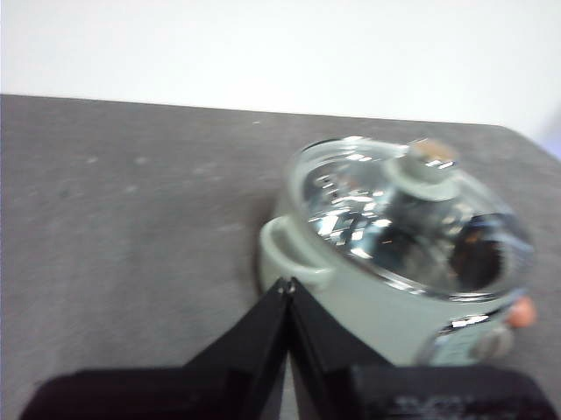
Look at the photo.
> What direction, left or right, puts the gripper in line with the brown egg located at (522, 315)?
right
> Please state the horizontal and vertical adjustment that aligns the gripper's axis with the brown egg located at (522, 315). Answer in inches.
right: 10.5 in, down: 7.8 in
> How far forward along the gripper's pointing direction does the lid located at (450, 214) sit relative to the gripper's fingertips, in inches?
12.0 in
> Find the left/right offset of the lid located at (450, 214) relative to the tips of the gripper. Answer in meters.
right: 0.185 m
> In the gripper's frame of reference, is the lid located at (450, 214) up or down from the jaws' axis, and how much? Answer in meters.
down: 0.091 m
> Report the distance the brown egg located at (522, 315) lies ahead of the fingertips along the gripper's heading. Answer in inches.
10.6 in
